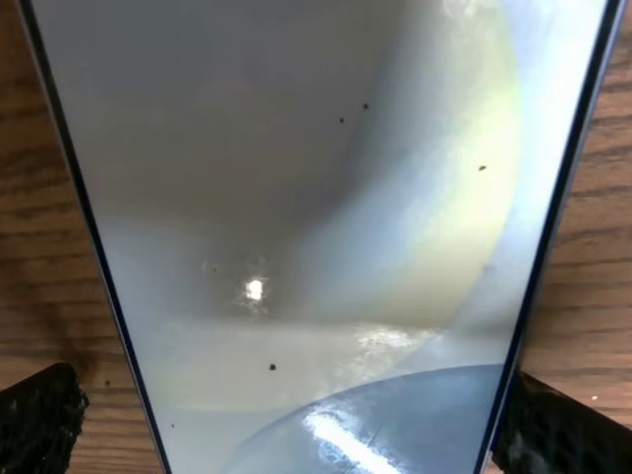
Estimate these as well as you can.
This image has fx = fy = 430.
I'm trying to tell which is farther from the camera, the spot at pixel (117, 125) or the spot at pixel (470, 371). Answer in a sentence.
Checking the spot at pixel (117, 125) against the spot at pixel (470, 371), the farther from the camera turns out to be the spot at pixel (470, 371).
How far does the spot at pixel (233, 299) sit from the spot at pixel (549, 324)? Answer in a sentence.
Measured in 3D, the distance from the spot at pixel (549, 324) to the spot at pixel (233, 299) is 2.5 inches.
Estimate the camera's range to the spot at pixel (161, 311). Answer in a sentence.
From the look of it, the spot at pixel (161, 311) is 3.0 inches from the camera.
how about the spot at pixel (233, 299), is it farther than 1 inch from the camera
yes
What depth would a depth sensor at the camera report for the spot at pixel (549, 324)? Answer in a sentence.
Along the camera's viewing axis, the spot at pixel (549, 324) is 3.5 inches out.
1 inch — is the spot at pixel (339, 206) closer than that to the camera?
no
